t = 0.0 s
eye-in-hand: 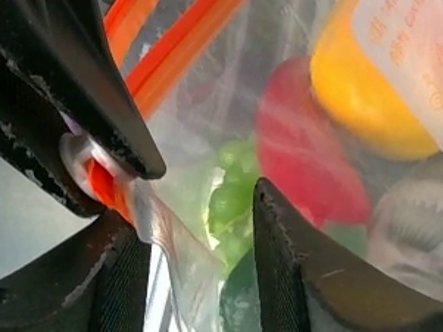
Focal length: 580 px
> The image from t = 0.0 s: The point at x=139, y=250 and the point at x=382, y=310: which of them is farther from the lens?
point at x=139, y=250
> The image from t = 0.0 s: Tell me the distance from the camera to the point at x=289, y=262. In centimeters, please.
11.2
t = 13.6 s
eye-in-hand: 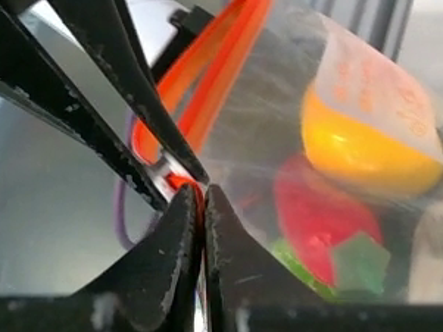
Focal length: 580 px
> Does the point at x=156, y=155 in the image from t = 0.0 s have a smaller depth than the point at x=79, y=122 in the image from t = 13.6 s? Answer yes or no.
Yes.
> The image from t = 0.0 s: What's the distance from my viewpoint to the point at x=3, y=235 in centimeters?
48.9
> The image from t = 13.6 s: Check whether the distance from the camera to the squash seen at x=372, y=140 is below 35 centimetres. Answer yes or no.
Yes.
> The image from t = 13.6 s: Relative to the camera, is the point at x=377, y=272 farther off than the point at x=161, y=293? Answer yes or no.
Yes.
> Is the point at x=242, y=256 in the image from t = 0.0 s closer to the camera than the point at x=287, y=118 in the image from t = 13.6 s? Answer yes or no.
Yes.
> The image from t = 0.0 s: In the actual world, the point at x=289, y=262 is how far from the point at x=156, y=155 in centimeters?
4.1
